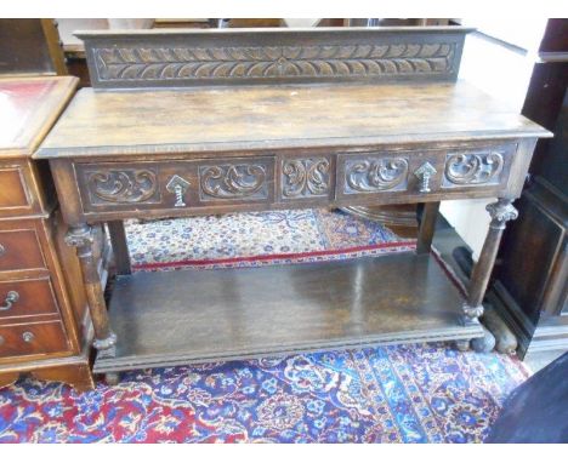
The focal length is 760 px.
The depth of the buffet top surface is 7 ft.
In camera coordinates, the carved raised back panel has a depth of 8 ft.
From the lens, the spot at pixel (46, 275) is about 7 ft away.
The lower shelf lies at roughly 8 ft from the camera.
